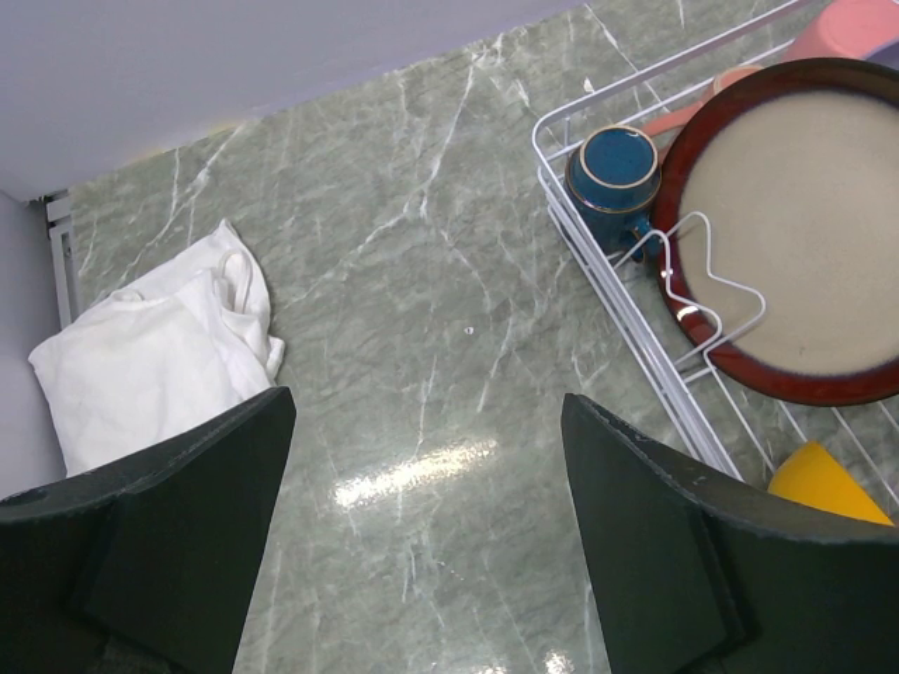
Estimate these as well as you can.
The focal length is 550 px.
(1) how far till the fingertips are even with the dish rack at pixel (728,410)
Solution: approximately 14.3 cm
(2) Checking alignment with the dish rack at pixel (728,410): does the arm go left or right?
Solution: right
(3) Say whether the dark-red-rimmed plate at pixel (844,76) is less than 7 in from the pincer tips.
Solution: no
